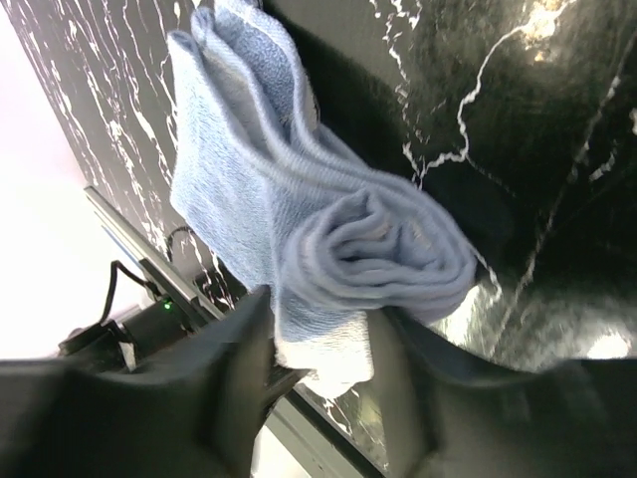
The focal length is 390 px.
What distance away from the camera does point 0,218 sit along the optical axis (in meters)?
0.565

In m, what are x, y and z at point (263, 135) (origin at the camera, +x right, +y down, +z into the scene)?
(-0.020, -0.037, 0.134)

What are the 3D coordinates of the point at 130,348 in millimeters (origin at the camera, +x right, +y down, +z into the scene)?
(-214, 117, 432)

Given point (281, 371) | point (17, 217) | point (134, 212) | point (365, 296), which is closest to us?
point (365, 296)

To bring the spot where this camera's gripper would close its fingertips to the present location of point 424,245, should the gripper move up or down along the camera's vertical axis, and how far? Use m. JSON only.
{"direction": "up", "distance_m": 0.019}

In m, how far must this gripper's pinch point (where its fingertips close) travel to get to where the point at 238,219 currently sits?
0.047

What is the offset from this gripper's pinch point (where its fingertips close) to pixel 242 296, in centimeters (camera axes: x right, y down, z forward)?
(-6.1, 2.2, 15.7)

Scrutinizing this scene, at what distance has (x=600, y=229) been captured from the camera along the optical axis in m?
0.092

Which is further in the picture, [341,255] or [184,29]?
[184,29]

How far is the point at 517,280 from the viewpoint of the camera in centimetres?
11.6

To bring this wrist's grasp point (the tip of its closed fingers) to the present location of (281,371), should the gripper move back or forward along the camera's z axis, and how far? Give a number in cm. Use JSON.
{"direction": "forward", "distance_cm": 2.2}

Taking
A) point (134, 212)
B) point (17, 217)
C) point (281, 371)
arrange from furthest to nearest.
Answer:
point (17, 217), point (134, 212), point (281, 371)

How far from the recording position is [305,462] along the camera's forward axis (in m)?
0.403

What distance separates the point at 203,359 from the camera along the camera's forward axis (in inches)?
3.10

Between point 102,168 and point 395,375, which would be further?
point 102,168

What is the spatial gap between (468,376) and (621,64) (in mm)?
68

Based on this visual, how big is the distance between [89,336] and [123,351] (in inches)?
1.59

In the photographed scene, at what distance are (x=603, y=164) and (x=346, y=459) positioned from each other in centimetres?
29.8

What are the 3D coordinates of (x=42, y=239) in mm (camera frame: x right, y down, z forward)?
(-450, -6, 619)

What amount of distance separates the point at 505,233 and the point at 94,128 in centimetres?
42.1

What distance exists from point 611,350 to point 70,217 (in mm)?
725

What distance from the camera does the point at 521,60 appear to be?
8.8 centimetres

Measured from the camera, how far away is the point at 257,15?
133 mm

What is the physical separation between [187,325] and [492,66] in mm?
432

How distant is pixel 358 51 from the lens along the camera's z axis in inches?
4.66

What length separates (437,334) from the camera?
0.096 m
